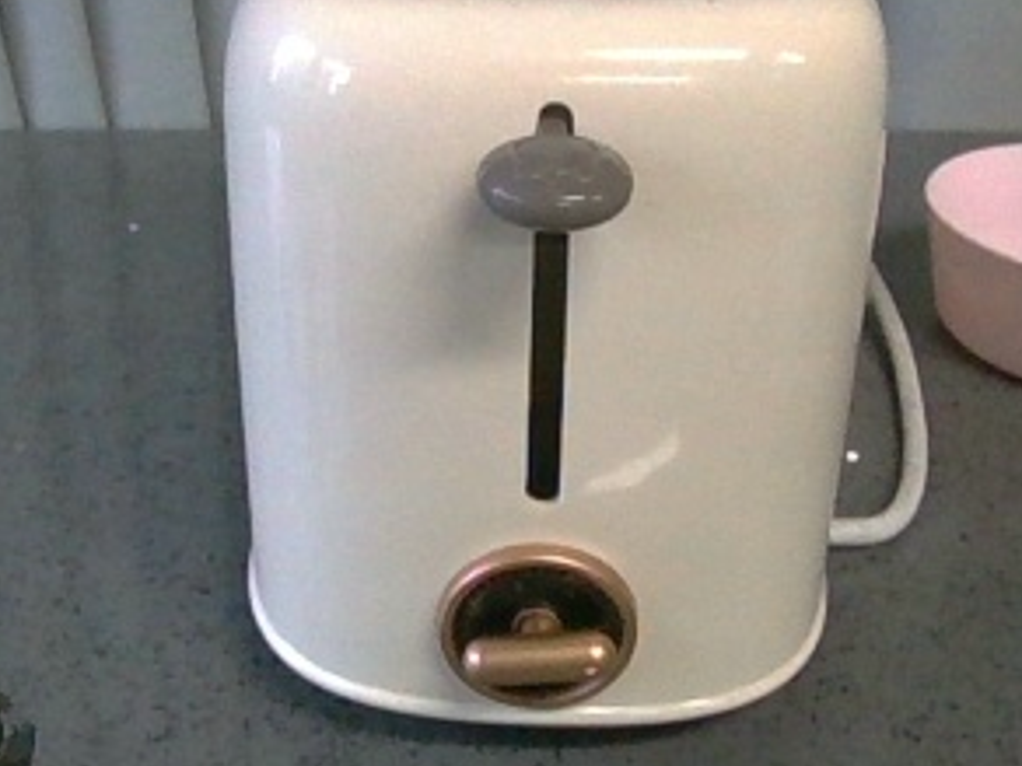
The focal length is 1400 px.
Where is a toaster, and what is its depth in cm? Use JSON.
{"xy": [554, 180], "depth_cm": 20.6}
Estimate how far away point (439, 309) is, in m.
0.24
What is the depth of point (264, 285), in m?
0.25
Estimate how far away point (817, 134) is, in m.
0.23
